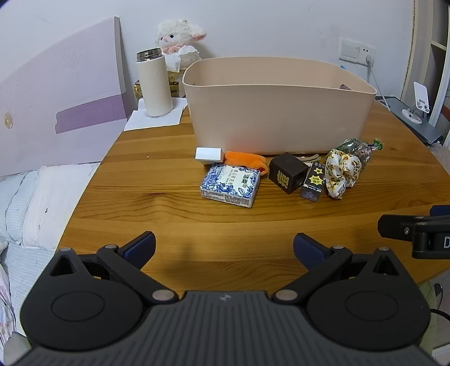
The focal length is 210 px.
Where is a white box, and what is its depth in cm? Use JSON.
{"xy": [209, 155], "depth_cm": 25.3}
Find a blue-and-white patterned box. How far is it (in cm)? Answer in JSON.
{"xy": [229, 184], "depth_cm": 24.9}
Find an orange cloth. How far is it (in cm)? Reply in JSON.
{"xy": [247, 158], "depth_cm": 27.2}
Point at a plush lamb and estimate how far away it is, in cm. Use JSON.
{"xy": [180, 42], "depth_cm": 50.9}
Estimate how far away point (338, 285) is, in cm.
5.9
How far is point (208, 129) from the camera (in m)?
0.277
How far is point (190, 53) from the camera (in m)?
0.520
